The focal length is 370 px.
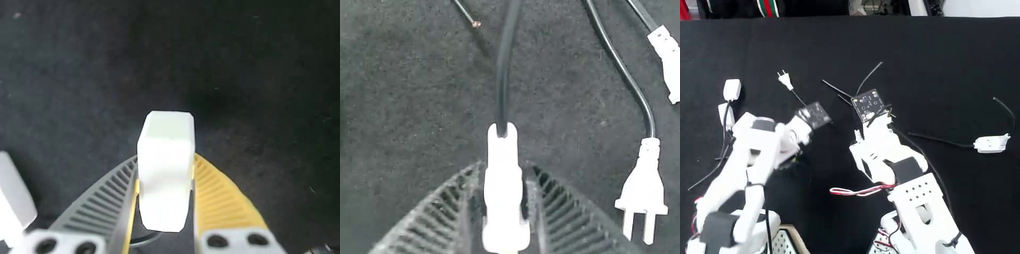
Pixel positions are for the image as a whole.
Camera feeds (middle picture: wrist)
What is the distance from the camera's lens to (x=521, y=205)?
0.125m

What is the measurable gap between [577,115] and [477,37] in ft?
0.225

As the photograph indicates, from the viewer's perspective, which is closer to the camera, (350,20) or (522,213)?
(522,213)

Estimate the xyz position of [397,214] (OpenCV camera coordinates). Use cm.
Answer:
(-5.6, 4.4, 19.3)

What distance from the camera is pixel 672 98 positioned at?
0.193 m

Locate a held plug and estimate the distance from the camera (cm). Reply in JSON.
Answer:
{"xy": [503, 196], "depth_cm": 12.3}

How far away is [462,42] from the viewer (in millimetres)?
204

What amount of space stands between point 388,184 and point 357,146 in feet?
0.085

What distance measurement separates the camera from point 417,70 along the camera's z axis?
0.665 feet

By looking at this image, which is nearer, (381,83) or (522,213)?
(522,213)

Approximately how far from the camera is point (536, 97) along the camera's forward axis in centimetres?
19.8

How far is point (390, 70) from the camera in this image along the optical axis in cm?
20.3

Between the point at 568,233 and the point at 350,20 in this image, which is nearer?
the point at 568,233

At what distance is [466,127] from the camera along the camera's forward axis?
198mm

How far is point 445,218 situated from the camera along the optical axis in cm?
10.3

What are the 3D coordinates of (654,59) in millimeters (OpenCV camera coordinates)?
(78, -37, 199)

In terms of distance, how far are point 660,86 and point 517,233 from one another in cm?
12.2

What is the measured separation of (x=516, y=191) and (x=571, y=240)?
33mm
